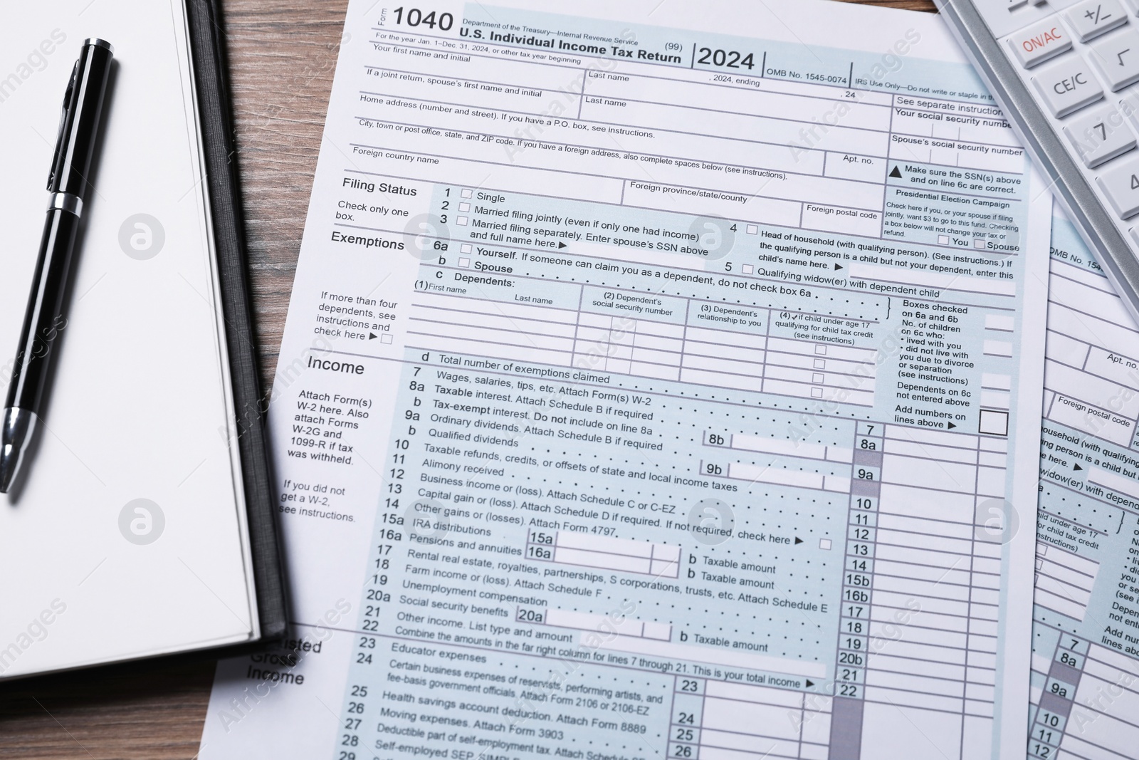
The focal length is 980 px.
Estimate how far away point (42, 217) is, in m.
0.30
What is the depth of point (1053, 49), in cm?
31.0
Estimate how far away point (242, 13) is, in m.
0.32
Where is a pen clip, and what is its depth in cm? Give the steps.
Position in the image: (62, 127)
Edges: (50, 190), (77, 60)
Apparent span = √((77 - 50)² + (190 - 60)²) = 133 px
Actual span ≈ 4.0 cm
Depth = focal length · actual span / apparent span = 980 · 4.0 / 133 = 29.5 cm
